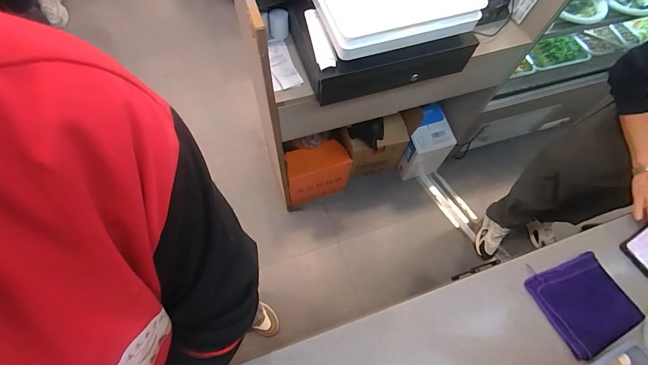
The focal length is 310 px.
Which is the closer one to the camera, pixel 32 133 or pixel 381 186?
pixel 32 133

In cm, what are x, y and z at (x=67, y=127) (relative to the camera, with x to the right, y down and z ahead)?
(-12.1, -2.6, 14.8)

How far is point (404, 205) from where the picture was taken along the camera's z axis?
140.8 cm

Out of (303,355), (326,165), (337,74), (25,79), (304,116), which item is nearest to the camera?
(25,79)

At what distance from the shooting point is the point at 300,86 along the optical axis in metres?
0.749

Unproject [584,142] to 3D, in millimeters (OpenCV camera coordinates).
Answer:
(712, -108, 856)

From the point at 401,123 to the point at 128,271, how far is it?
1.134 m

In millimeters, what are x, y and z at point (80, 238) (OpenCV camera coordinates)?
(-132, 30, 170)

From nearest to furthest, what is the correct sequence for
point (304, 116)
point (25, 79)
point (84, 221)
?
point (25, 79) → point (84, 221) → point (304, 116)

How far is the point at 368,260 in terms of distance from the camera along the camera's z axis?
1279 mm

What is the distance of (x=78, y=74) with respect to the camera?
0.156 m

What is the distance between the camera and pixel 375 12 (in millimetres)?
776

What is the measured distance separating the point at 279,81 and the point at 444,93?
19.03 inches

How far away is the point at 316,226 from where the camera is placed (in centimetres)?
134.8

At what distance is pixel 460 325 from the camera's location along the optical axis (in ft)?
1.748

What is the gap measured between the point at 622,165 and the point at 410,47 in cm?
60.3

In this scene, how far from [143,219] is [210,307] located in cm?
13.9

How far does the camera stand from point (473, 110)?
116.0cm

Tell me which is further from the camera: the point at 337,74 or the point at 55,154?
the point at 337,74

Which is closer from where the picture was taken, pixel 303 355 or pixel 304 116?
pixel 303 355

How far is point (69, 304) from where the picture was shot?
0.178 m

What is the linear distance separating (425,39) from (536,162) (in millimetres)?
622

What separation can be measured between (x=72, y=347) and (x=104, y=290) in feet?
0.135
